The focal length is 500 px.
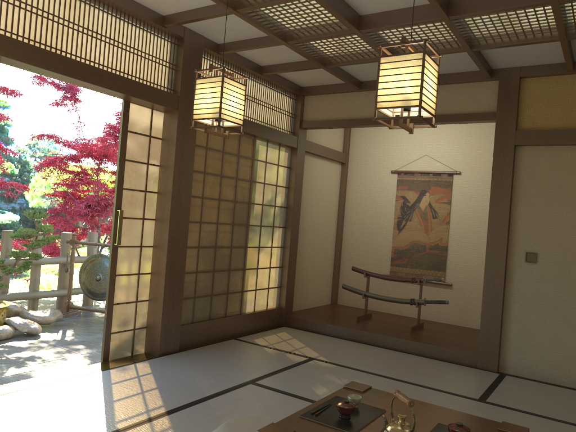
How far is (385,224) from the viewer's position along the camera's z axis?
23.2 ft

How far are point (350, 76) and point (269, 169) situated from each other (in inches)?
55.5

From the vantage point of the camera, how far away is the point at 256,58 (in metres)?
5.26

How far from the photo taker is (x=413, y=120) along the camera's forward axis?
17.9 ft

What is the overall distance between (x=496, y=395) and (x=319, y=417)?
7.65 feet

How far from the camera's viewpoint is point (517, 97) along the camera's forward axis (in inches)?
192

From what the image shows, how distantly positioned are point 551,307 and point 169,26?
14.2 feet

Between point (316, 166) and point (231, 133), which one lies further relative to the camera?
point (316, 166)

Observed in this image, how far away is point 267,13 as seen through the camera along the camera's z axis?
3.99 meters

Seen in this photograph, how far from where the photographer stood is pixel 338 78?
5434 mm

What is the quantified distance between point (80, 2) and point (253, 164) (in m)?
2.45

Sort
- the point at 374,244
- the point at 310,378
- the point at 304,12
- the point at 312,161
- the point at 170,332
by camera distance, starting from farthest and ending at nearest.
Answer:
the point at 374,244 > the point at 312,161 > the point at 170,332 > the point at 310,378 > the point at 304,12

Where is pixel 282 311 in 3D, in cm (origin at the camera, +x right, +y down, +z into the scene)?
(-7, 120, 623)

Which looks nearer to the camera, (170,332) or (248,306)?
(170,332)

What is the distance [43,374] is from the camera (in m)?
4.09

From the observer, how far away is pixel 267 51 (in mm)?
5023

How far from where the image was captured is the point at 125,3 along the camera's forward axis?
397 cm

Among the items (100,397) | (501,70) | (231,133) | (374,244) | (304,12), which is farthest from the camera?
(374,244)

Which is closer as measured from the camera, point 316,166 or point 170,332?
point 170,332

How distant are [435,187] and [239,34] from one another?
3.45 m

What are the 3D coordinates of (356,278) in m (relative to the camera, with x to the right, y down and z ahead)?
(1.00, 0.91, 7.27)

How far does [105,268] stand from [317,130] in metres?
3.27

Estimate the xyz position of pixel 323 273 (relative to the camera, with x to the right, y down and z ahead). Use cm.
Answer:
(51, 82, 715)
